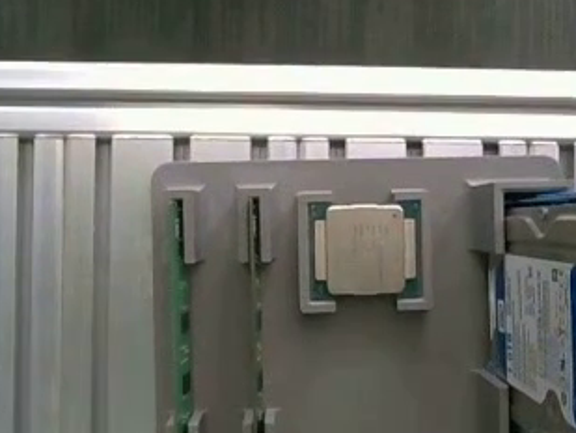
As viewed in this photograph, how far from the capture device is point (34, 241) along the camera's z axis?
14.79 inches

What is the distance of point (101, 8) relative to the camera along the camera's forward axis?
1.21 metres

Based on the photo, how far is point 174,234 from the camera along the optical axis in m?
0.35

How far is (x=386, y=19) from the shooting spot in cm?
122.3

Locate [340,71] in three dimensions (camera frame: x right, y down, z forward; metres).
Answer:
(0.027, -0.075, 0.380)

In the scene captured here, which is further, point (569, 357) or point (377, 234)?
point (377, 234)

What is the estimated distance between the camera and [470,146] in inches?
14.91

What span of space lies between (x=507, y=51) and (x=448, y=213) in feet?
3.11

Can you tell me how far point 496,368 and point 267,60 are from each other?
93.4cm

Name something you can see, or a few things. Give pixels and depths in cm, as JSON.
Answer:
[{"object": "ram", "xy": [260, 348], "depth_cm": 36.5}]

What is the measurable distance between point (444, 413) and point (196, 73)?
0.702 feet

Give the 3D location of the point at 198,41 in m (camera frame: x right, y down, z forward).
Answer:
(-0.147, -0.288, 1.210)

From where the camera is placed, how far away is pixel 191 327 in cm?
36.7

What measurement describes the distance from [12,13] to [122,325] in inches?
38.78

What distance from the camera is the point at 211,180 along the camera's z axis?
0.37 meters

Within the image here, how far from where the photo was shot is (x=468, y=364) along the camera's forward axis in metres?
0.37

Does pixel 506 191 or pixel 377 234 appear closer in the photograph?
pixel 506 191

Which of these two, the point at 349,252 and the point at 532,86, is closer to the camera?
the point at 349,252
